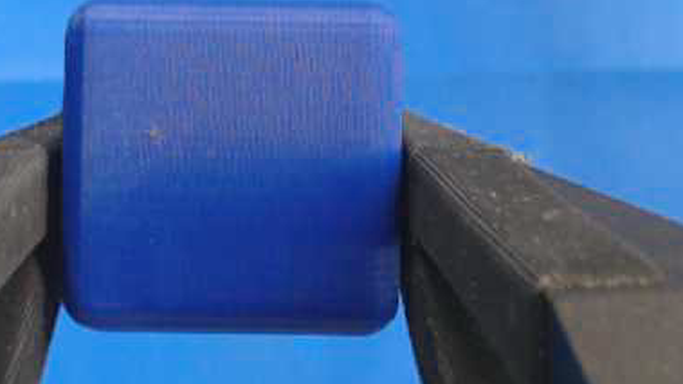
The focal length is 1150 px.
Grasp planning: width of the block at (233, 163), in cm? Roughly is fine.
4 cm
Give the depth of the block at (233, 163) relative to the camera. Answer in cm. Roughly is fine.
14 cm
